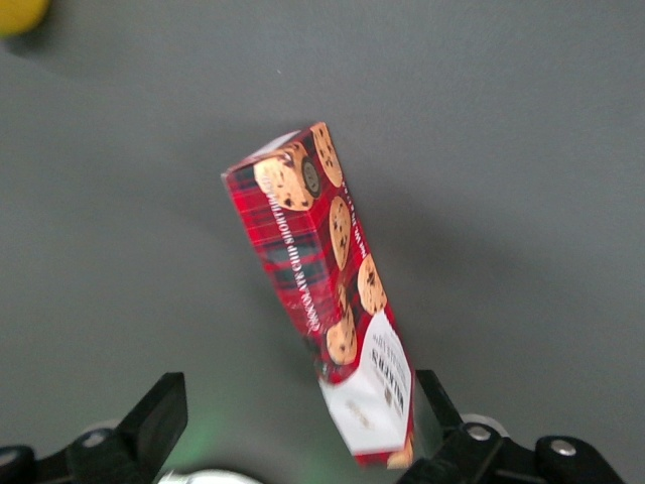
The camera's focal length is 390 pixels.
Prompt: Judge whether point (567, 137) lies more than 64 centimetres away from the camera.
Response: no

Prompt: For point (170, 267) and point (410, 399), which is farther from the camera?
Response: point (170, 267)

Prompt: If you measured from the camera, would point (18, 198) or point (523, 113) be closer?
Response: point (523, 113)

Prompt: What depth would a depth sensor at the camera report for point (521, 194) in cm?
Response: ~27.7 centimetres

